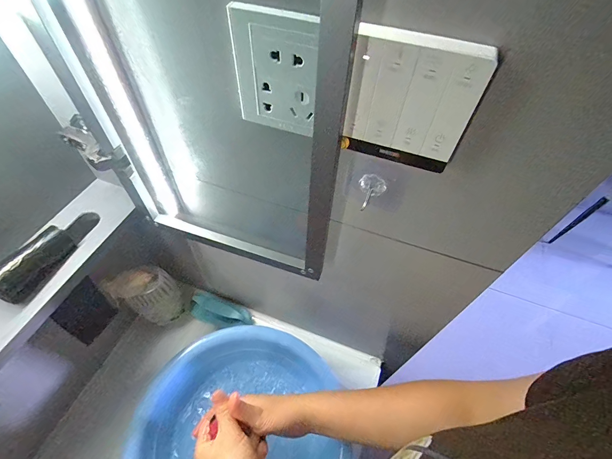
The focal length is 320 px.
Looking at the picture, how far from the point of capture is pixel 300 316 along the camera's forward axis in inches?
25.83

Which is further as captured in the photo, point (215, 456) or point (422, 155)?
point (215, 456)

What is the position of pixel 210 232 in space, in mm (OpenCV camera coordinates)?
(-124, 4, 415)

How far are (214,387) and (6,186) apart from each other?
435mm

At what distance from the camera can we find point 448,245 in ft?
1.06

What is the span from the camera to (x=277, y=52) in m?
0.22

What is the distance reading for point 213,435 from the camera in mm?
385

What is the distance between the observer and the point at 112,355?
62.5cm

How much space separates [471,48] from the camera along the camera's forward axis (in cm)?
18.9

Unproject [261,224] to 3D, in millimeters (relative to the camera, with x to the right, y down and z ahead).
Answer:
(-54, -6, 393)

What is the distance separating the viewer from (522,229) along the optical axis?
0.28 meters

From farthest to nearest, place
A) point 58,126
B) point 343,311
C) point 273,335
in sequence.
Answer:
1. point 343,311
2. point 273,335
3. point 58,126

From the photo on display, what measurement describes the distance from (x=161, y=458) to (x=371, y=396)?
0.35 metres

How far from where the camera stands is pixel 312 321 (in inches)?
25.75

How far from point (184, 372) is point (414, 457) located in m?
0.43

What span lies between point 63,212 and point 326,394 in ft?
1.37

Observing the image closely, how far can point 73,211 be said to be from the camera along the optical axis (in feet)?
1.37

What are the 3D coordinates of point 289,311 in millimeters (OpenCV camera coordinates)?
(-34, 168, 658)

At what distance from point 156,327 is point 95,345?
0.11m

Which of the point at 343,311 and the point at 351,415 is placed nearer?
the point at 351,415

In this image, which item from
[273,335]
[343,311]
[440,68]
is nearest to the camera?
[440,68]

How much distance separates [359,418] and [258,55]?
40.7cm
